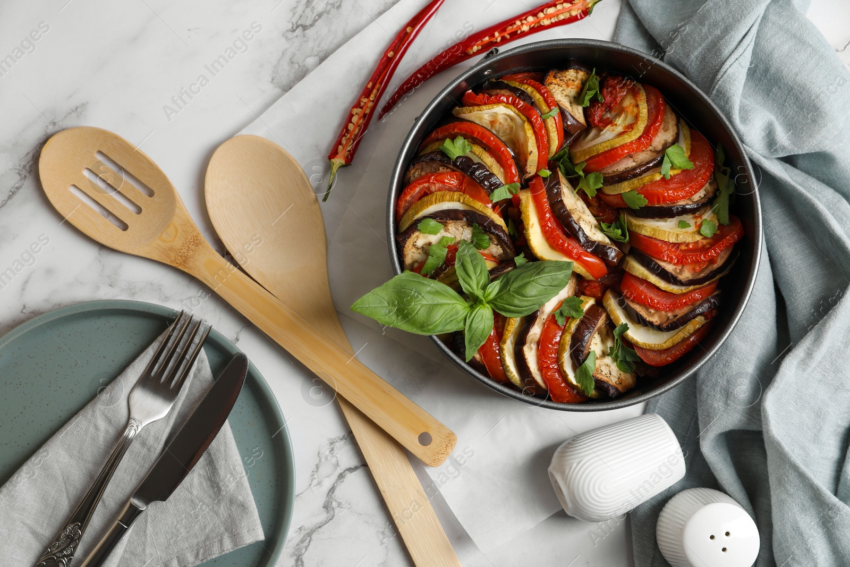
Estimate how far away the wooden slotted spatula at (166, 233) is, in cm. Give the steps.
Edges: (39, 156), (455, 435)
Actual size ~ 29.1 cm
Apparent size = sqrt((455 - 39)**2 + (435 - 156)**2) = 501 px
Focal length ~ 1430 px
Distance from the camera = focal length * actual size / apparent size = 1430 * 29.1 / 501 = 83.1 cm
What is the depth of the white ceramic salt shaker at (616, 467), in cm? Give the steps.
Edges: (554, 489), (680, 447)
Actual size ~ 7.5 cm
Apparent size = sqrt((680 - 554)**2 + (489 - 447)**2) = 133 px
Distance from the camera = focal length * actual size / apparent size = 1430 * 7.5 / 133 = 80.6 cm
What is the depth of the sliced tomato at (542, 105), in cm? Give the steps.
Edges: (509, 75), (556, 152)
Actual size ~ 5.0 cm
Apparent size = sqrt((556 - 509)**2 + (152 - 75)**2) = 90 px
Distance from the camera = focal length * actual size / apparent size = 1430 * 5.0 / 90 = 79.4 cm
